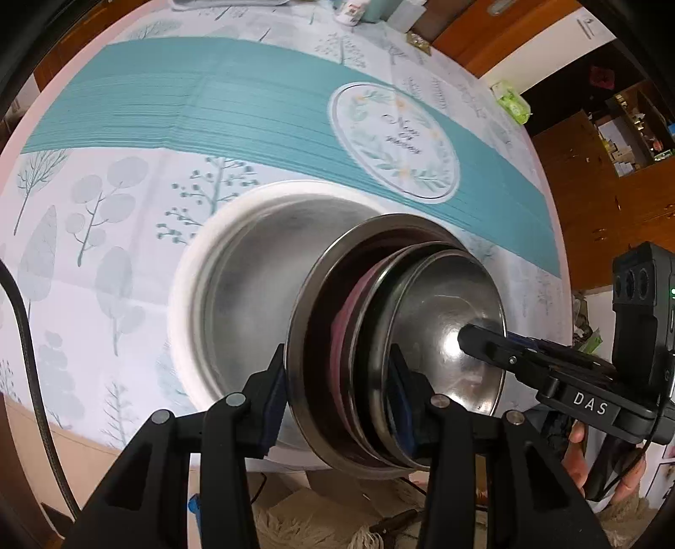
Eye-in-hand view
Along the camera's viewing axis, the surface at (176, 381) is 0.152 m out.
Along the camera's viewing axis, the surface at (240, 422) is 0.068 m out.
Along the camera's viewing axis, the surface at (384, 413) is 0.088 m out.
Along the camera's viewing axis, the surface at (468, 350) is 0.145 m out.
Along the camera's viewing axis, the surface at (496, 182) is 0.366 m out.
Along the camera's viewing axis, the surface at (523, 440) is 0.051 m out.
